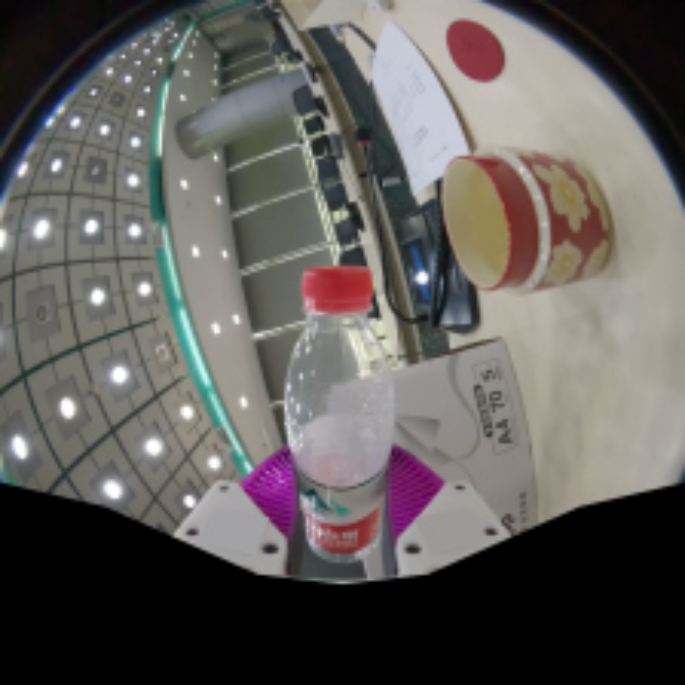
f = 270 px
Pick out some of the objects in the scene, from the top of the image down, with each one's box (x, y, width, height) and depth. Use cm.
red floral cup: [443, 147, 169, 147], 8.9 cm
black electronic device: [394, 199, 86, 134], 37.8 cm
white paper box: [391, 339, 147, 196], 26.2 cm

